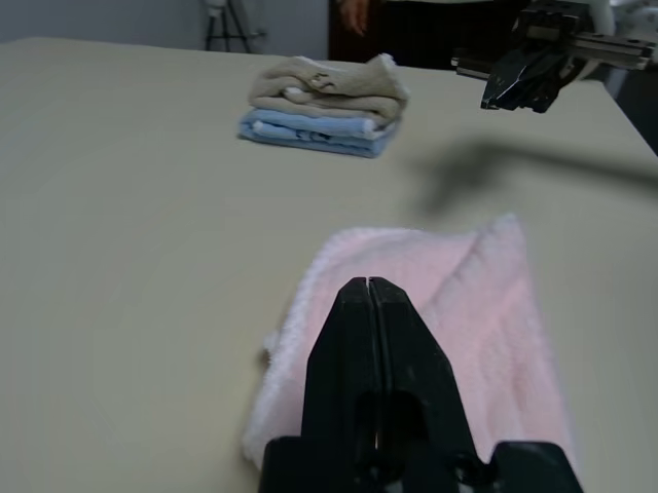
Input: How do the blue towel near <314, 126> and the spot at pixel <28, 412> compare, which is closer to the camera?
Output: The spot at pixel <28, 412>.
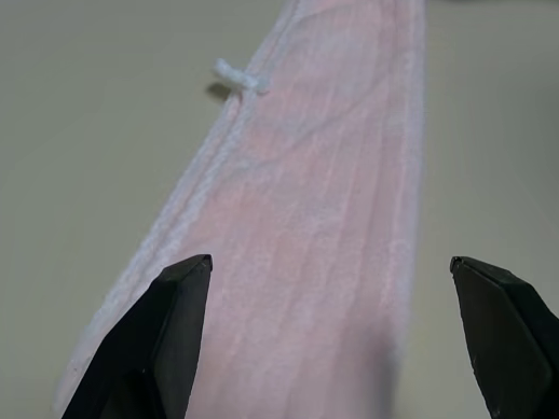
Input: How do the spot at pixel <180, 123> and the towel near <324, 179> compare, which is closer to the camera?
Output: The towel near <324, 179>.
